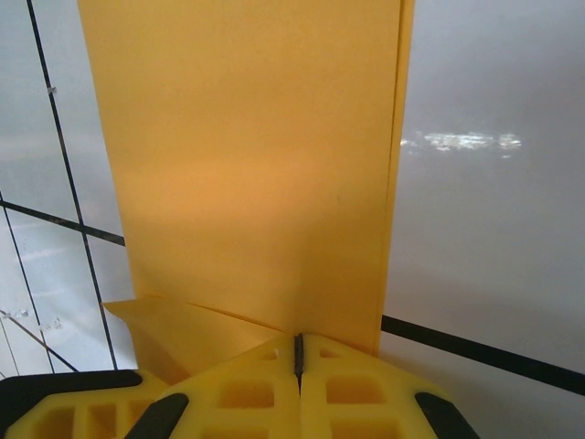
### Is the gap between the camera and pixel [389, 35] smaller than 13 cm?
yes

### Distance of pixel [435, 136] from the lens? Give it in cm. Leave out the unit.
6.2

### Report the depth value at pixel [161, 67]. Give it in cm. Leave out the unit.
9.6

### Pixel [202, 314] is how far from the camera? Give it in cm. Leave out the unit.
11.6

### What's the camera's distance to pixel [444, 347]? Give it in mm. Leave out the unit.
71

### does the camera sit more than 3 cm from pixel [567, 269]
yes

